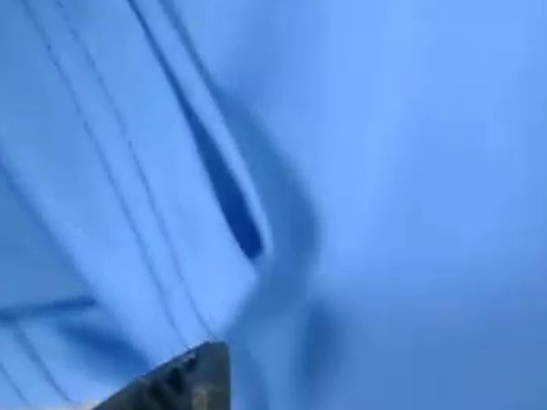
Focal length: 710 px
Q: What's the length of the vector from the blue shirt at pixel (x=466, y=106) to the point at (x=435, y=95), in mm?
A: 7 mm
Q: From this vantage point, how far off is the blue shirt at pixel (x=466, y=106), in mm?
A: 141 mm
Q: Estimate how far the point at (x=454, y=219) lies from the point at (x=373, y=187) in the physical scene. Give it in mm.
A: 19 mm
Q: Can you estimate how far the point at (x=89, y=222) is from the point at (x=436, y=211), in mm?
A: 71 mm
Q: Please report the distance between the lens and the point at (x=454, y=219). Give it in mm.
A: 148 mm
